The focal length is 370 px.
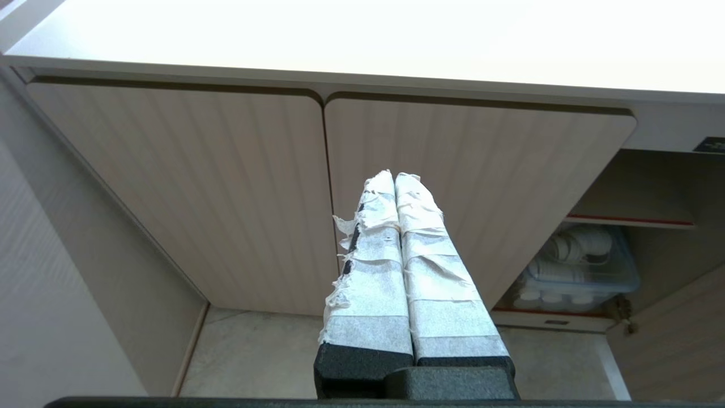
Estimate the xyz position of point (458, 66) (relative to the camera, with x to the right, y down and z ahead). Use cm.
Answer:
(12.2, -18.5, 46.8)

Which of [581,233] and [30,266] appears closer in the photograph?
[30,266]

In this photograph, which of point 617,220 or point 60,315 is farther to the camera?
point 617,220

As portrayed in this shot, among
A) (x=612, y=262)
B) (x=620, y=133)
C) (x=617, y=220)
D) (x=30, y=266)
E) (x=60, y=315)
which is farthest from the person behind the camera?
(x=612, y=262)

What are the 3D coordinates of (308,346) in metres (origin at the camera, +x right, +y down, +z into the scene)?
(-0.181, 0.454, 1.240)

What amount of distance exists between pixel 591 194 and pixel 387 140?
0.629 meters

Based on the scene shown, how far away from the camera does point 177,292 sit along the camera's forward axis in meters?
1.096

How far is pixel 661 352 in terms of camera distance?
955 mm

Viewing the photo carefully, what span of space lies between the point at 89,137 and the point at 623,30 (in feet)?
2.730

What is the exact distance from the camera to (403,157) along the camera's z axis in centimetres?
57.4

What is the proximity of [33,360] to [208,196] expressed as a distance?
0.413 m

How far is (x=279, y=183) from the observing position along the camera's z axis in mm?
653

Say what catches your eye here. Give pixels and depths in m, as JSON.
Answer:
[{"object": "red-edged shelf", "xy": [628, 220], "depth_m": 0.853}]

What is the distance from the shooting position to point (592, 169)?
55.2 centimetres

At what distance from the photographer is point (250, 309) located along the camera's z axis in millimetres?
1265

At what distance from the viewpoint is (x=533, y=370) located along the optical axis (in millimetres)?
1174

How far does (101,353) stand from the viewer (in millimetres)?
816

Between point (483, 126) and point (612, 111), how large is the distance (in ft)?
0.531
